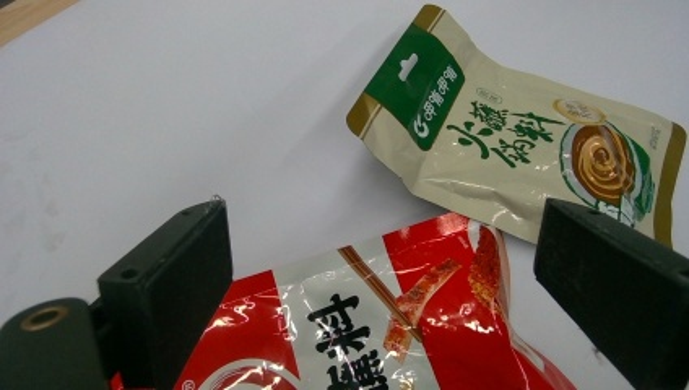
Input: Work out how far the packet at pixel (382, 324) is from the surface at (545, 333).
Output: They're about 3.2 inches apart.
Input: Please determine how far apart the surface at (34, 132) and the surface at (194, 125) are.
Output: 4.3 inches
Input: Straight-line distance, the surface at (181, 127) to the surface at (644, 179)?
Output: Estimated: 10.8 inches.
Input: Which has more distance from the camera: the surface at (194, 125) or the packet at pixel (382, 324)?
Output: The surface at (194, 125) is the more distant one.
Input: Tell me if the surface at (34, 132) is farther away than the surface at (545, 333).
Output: Yes.
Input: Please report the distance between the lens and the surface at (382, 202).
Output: Its depth is about 8.0 inches.
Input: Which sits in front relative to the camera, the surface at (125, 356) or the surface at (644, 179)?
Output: Should be the surface at (125, 356).
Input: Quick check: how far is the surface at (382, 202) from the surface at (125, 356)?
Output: approx 6.1 inches
